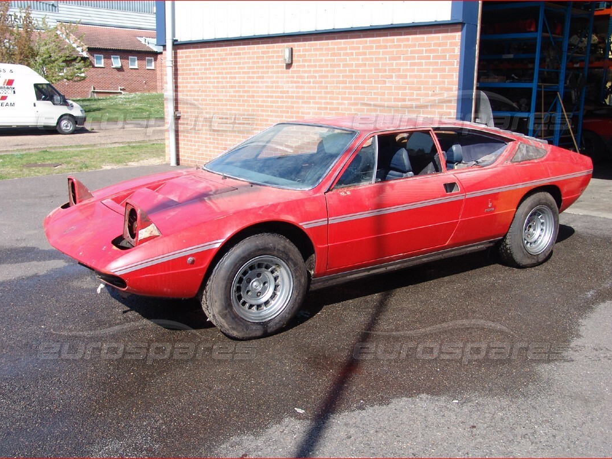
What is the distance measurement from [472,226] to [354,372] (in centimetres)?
210

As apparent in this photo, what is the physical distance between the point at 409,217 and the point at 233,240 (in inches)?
60.0

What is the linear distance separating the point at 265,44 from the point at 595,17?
7.75m

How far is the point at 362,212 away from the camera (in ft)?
14.8

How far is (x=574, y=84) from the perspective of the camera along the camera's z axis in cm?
1286

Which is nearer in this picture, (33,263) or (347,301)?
(347,301)

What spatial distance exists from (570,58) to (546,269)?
832cm

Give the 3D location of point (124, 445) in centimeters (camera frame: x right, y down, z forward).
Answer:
(-91, 108, 295)

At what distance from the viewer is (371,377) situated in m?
3.68

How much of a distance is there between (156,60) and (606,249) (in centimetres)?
4232

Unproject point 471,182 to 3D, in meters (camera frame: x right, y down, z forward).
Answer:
(1.45, -0.41, 5.14)

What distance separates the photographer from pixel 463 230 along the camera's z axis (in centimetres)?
515

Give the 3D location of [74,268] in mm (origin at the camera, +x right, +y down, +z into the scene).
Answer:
(-2299, 384, 5832)

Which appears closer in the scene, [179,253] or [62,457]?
[62,457]

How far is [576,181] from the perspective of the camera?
6.02 meters

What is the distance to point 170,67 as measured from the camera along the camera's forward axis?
1257 centimetres

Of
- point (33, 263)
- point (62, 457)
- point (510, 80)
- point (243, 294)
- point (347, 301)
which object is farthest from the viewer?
point (510, 80)

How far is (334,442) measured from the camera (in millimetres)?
2971

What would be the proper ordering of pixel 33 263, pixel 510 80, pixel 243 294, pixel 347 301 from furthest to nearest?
pixel 510 80 > pixel 33 263 > pixel 347 301 > pixel 243 294

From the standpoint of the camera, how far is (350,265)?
15.0ft

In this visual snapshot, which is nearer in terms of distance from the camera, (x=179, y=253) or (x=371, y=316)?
(x=179, y=253)

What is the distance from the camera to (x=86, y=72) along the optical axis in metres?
39.9

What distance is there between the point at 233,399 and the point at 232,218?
1.20 m
